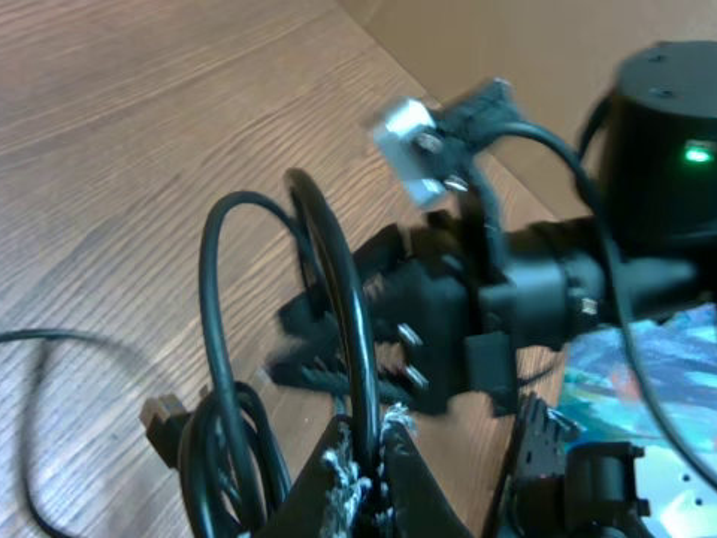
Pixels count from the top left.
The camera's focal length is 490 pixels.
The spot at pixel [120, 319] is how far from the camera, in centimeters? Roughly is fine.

It's roughly 42cm from the lens.

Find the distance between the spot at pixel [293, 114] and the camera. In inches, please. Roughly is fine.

Roughly 26in.

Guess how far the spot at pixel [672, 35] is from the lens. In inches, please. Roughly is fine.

Around 26in.

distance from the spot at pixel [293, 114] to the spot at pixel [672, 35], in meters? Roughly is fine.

approx 0.54m

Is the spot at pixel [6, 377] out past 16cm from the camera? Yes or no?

Yes

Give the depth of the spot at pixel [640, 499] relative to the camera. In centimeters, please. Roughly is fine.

37cm, roughly.

